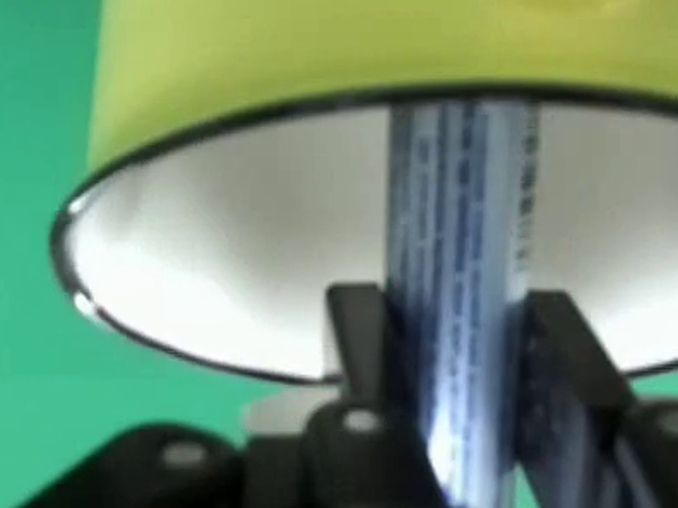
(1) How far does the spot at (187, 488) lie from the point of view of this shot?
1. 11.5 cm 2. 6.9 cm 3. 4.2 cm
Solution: 1
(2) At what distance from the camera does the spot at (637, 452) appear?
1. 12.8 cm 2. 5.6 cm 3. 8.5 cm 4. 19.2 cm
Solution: 1
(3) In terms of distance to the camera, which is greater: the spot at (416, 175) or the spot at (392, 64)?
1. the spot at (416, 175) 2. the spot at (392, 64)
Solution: 1
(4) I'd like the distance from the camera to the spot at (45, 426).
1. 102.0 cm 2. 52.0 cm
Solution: 2
